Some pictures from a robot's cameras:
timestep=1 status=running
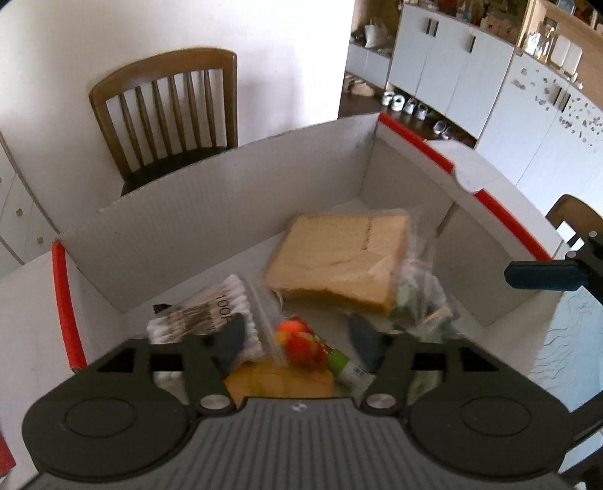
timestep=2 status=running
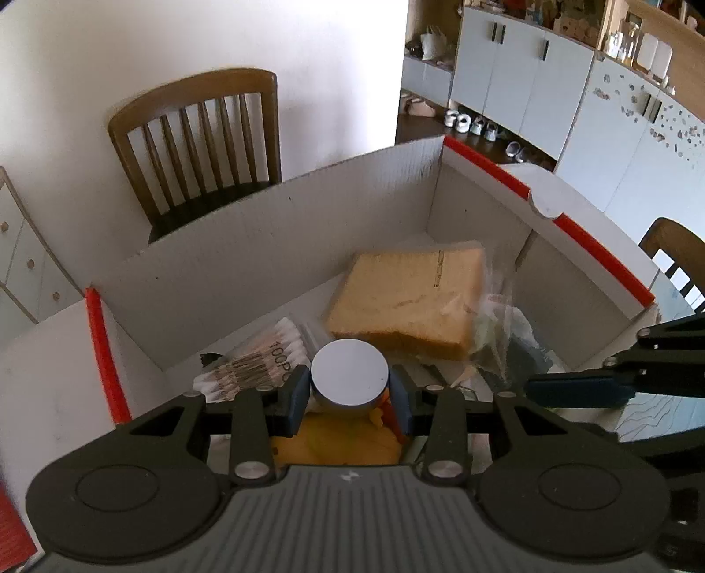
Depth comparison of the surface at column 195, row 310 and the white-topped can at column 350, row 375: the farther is the surface at column 195, row 310.
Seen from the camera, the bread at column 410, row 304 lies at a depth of 19.9 centimetres.
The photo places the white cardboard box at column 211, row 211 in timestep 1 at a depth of 19.2 centimetres.
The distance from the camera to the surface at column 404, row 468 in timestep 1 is 3.8 centimetres.
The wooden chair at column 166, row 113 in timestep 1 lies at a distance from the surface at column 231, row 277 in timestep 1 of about 80.5 centimetres.
